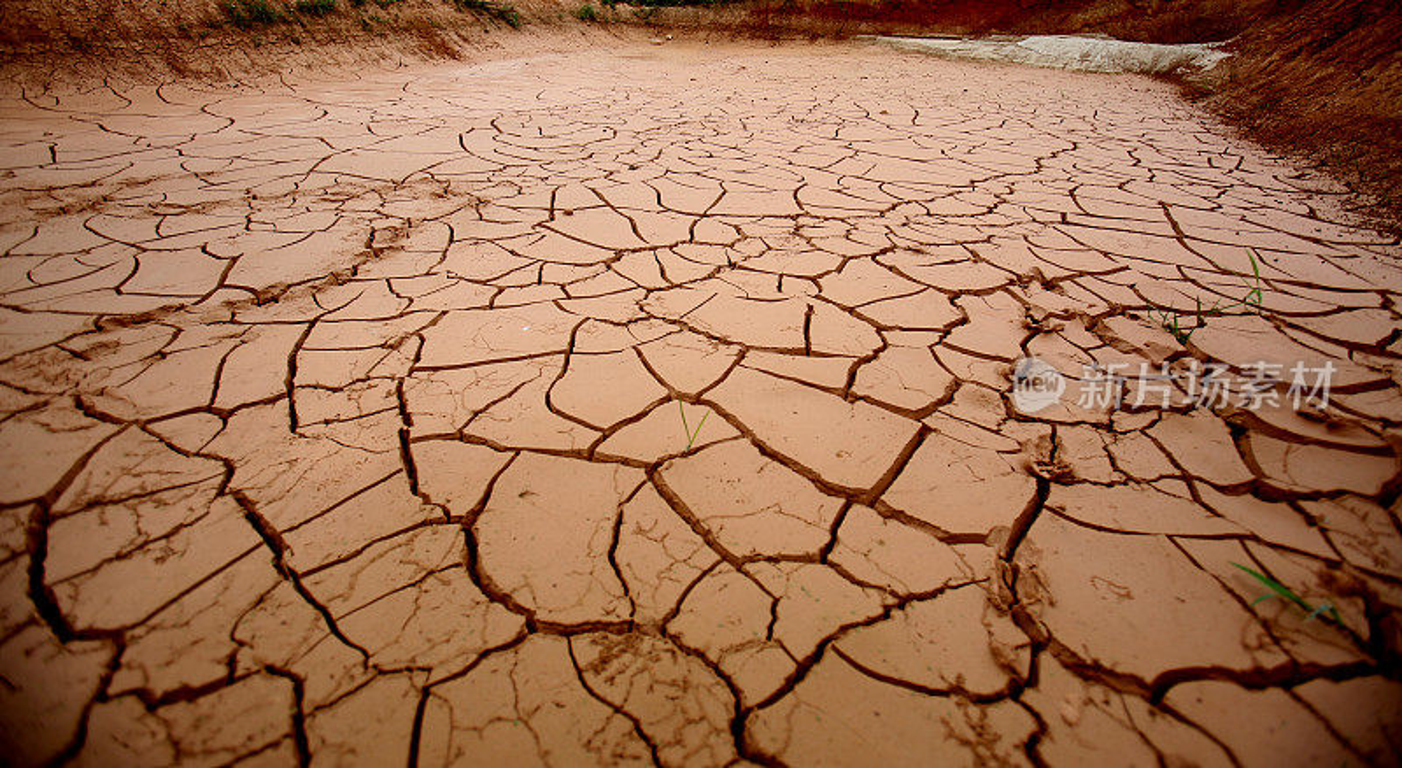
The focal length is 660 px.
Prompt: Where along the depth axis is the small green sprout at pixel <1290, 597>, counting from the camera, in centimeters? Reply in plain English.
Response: I'd estimate 52.7 centimeters.

